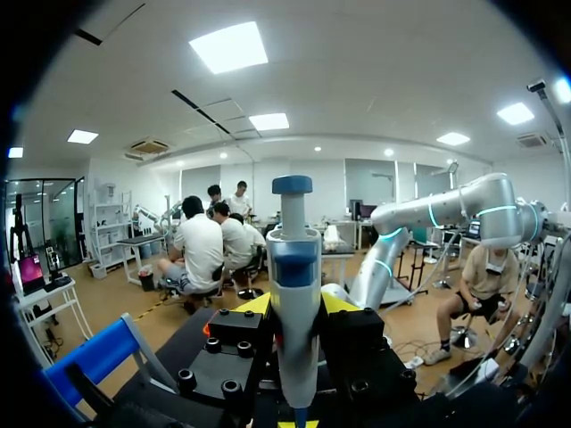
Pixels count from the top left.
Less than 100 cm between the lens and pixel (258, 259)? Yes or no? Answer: no
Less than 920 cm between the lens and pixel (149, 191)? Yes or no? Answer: yes
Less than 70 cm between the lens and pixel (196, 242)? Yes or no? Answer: no
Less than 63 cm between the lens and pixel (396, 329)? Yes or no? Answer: no
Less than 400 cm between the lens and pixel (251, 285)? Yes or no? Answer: yes
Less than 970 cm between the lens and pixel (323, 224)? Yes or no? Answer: yes
